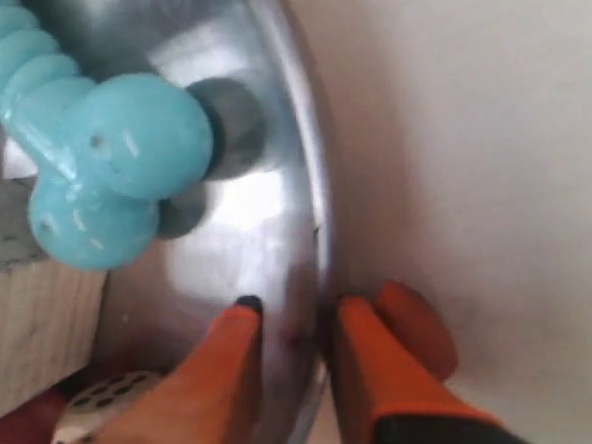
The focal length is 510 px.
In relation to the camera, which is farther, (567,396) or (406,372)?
(567,396)

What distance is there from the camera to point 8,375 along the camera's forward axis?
129 millimetres

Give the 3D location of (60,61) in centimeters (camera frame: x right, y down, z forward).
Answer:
(-5.6, -3.8, 12.0)

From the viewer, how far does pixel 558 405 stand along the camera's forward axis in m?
0.117

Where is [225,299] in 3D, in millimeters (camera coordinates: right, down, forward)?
(-18, 20, 132)

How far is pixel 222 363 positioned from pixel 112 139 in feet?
0.167

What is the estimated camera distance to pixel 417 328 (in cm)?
11.0

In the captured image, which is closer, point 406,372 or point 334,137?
point 406,372

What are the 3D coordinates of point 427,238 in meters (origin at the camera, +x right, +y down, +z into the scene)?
(0.031, 0.004, 0.120)

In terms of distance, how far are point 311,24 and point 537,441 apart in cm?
11.2

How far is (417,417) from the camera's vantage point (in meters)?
0.071

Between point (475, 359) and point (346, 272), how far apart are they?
0.119 feet

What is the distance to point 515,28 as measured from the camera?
4.02 inches

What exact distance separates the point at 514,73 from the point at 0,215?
0.419 feet

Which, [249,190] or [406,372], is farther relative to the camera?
[249,190]

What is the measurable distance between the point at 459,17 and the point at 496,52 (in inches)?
0.43

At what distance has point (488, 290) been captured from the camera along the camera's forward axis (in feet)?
0.384

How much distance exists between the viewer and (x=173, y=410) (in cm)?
7.2

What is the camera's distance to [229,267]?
130mm

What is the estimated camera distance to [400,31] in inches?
4.40

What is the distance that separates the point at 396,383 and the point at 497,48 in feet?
0.232
